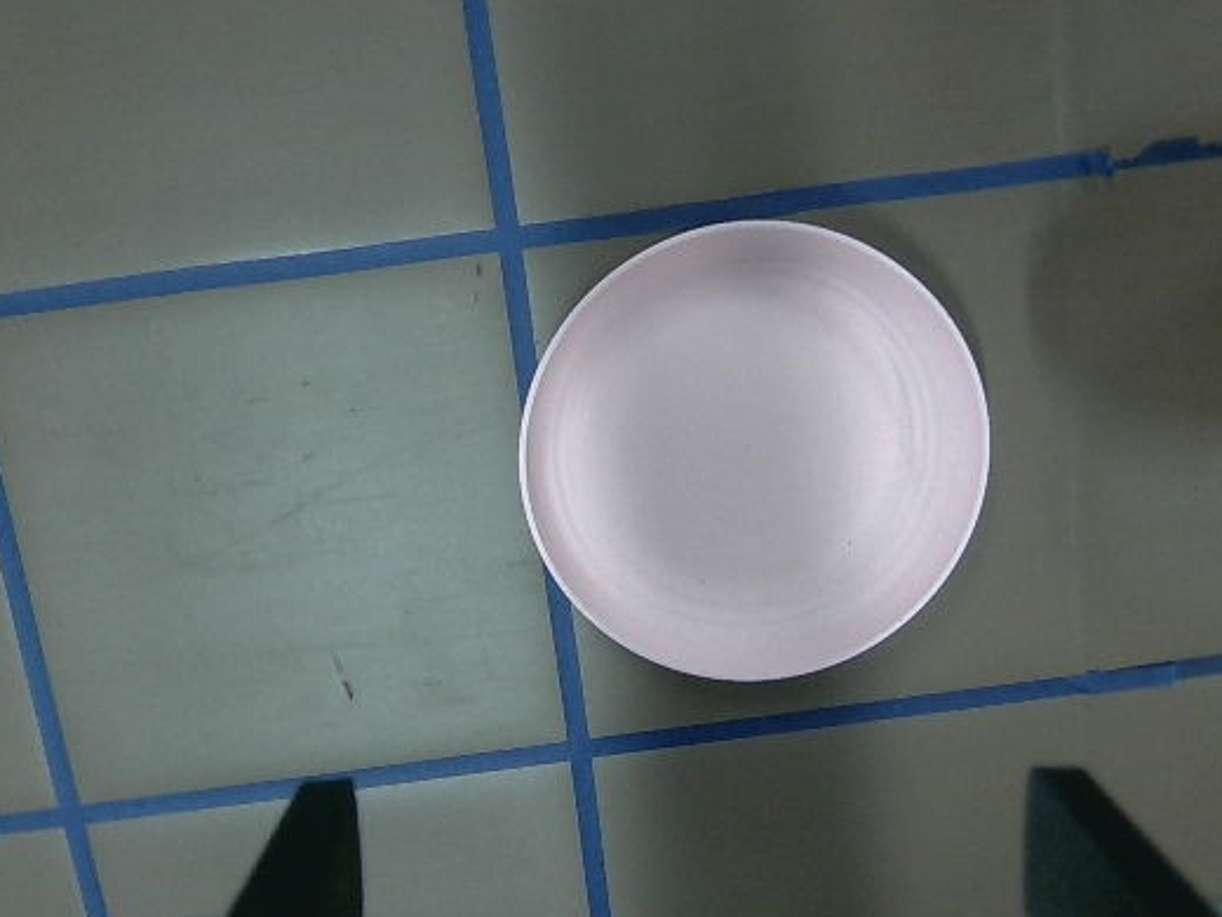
Operator: Let me know the depth of the plate. Use a full sentence.
Robot: The camera is separated from the plate by 48.3 centimetres.
Operator: In the real world, how wide is the plate? Use a full sentence.
Robot: The plate has a width of 20.0 centimetres.
